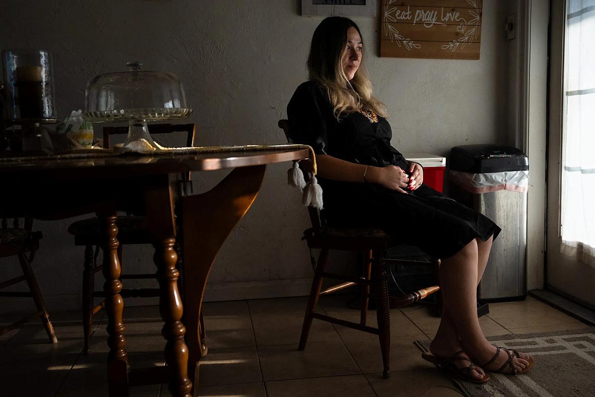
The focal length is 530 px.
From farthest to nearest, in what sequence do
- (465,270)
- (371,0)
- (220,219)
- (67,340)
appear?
(371,0) → (67,340) → (465,270) → (220,219)

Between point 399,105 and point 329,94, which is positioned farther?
point 399,105

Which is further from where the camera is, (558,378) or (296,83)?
(296,83)

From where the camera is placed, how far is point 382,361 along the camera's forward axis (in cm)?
206

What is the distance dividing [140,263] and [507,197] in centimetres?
198

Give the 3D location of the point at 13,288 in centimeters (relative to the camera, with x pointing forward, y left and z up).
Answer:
(279, 150, -48)

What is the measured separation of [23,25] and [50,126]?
52 cm

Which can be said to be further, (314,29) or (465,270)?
(314,29)

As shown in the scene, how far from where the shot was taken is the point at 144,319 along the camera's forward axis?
8.80 feet

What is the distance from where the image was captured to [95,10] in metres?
2.69

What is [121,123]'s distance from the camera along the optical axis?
109 inches

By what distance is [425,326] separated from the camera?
2.48m

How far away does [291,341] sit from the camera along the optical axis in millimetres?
2357

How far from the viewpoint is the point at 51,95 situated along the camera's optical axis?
159 cm

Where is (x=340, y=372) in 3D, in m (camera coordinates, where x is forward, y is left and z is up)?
(2.03, -0.16, -0.67)

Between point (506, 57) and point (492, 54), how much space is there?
0.27 ft

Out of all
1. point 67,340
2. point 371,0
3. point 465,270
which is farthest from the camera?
point 371,0

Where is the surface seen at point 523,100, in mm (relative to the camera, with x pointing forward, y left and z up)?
(2895, -1237, 536)

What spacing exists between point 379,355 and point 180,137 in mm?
1526

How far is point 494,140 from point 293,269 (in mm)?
1400

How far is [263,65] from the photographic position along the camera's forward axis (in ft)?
9.34

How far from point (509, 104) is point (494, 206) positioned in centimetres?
69

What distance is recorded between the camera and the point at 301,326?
2568 mm
